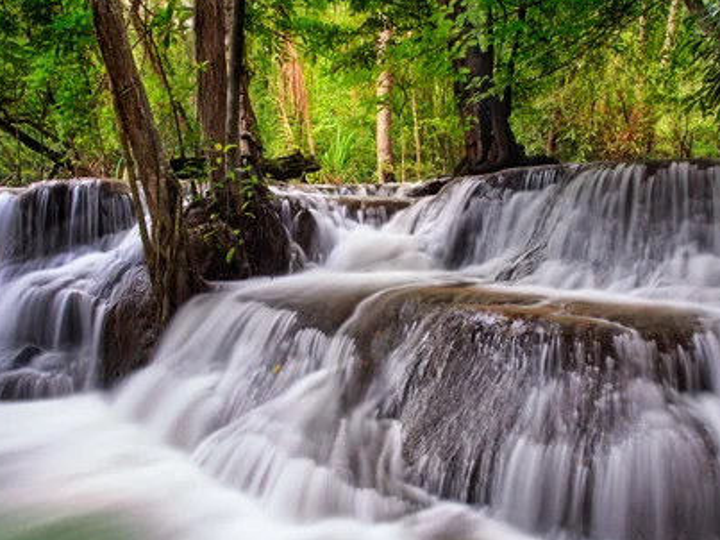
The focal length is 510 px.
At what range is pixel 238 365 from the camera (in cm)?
389

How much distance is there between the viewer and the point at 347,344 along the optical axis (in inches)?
135

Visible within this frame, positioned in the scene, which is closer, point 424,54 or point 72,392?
point 72,392

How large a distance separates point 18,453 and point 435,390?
2918 mm

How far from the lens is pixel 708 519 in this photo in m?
2.11

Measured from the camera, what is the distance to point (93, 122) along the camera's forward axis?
6956mm

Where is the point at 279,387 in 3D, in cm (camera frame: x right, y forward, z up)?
(-56, 349, -82)

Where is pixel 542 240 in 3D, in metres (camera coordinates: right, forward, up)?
(1.73, 5.08, 0.27)

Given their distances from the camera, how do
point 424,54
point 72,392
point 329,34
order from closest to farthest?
point 72,392 → point 424,54 → point 329,34

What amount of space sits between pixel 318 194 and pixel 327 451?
565 cm

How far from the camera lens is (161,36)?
18.3 ft

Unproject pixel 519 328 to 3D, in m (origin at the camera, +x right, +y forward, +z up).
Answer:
(0.84, 2.80, -0.32)

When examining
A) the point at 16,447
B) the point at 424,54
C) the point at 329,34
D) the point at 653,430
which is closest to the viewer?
the point at 653,430

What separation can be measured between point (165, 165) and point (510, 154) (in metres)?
5.00

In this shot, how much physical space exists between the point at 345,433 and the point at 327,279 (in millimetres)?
2470

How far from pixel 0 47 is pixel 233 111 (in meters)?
4.62

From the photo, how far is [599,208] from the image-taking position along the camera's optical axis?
4875 millimetres

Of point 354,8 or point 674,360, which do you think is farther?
point 354,8

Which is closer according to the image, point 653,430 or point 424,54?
point 653,430

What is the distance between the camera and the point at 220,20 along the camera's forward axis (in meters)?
5.56

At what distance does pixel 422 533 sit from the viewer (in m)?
2.29

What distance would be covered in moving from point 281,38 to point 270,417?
581cm

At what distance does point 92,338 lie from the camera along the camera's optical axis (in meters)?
5.00
